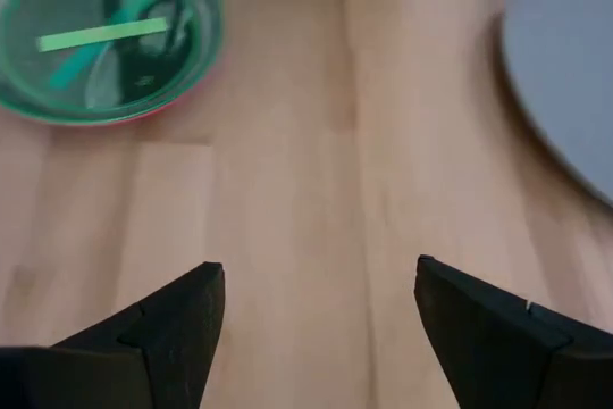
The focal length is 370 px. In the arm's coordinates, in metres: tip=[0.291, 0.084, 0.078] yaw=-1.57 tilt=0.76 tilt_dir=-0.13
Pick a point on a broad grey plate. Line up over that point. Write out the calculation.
Broad grey plate: pixel (579, 43)
Spot straight below the gripper: (289, 308)
Error right in the picture ≈ 0.239 m
Error up in the picture ≈ 0.215 m
Picture right, in the arm's axes = (cos(yaw), sin(yaw)) = (cos(-1.57), sin(-1.57)) = (0.001, -1.000)
Picture up, in the arm's axes = (-sin(yaw), cos(yaw)) = (1.000, 0.001)
Move = error right * picture right + error up * picture up = 0.239 * (0.001, -1.000) + 0.215 * (1.000, 0.001) = (0.215, -0.239) m
Target = tip + move = (0.291, 0.084) + (0.215, -0.239) = (0.506, -0.155) m
Length of the move = sqrt(0.215^2 + (-0.239)^2) = 0.321 m
Lined up before the move (within 0.02 m)? 0.321 >= 0.02, so no
